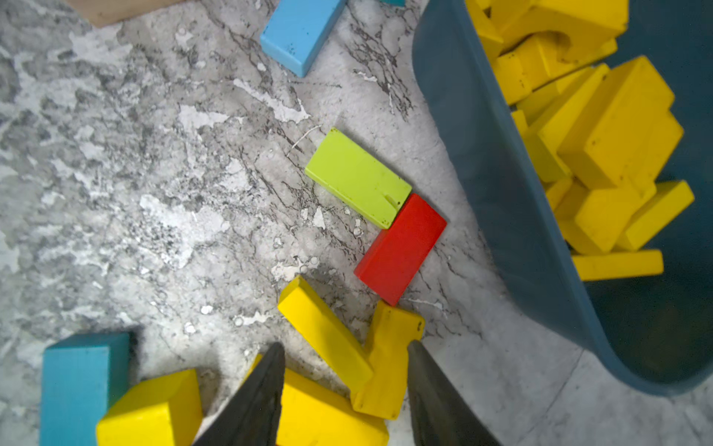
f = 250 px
Say the depth of the blue bin at [482, 173].
(A) 14.1 cm
(B) 8.0 cm
(A)
Check the photo: how much farther is the spot at [205, 348] than the spot at [153, 429]?
(A) 1.4 cm
(B) 3.0 cm
(B)
Could you estimate how far the spot at [159, 367] is from the camera?
(A) 9.8 cm
(B) 14.3 cm
(C) 20.9 cm
(B)
What's the distance to the spot at [287, 135] from the camera position?
(A) 30.4 cm
(B) 15.9 cm
(B)
